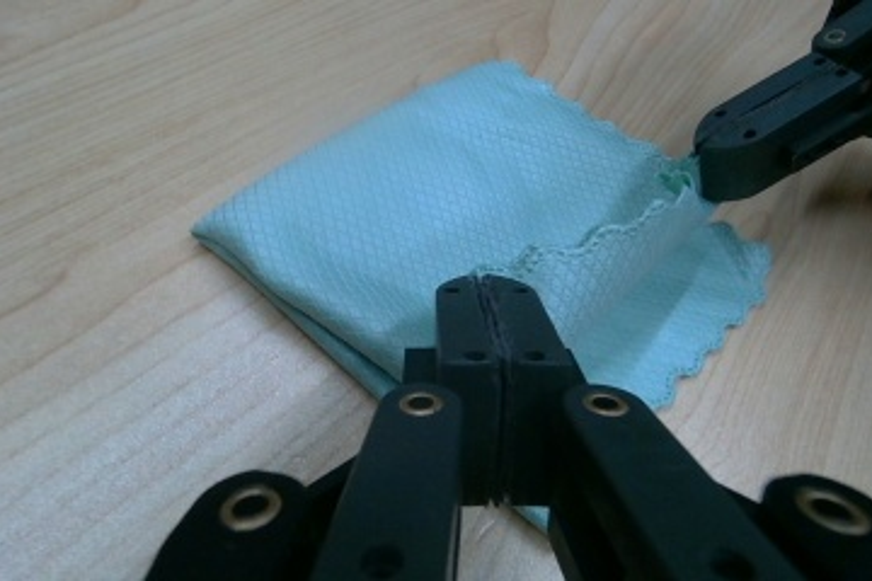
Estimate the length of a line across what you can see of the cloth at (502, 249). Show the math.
Physical size ≈ 12.1 cm
Edge pixels: (360, 123), (672, 399)
Size in the image = √((672 − 360)² + (399 − 123)²) = 417 px
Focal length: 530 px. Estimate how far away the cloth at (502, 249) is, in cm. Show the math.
Depth = focal length × physical size ÷ size in the image = 530 × 12.1 ÷ 417 = 15.4 cm
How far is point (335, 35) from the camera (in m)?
0.206
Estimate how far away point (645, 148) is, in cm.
17.9
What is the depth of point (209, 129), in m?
0.164
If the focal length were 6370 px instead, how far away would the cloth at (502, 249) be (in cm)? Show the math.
Depth = focal length × physical size ÷ size in the image = 6370 × 12.1 ÷ 417 = 184.8 cm
